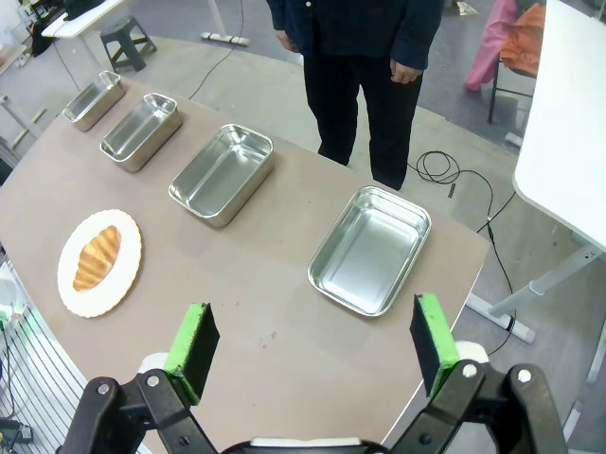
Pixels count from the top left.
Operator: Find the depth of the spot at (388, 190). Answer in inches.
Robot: 21.0 inches
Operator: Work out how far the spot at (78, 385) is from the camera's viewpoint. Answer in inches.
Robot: 24.1 inches
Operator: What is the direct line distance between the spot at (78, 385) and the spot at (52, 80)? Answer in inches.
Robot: 145.4 inches
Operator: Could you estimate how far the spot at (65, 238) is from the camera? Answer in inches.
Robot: 24.9 inches
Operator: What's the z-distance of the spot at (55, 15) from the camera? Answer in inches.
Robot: 103.2 inches
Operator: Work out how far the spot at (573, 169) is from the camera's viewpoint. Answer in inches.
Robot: 21.9 inches
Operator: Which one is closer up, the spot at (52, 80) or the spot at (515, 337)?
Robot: the spot at (515, 337)
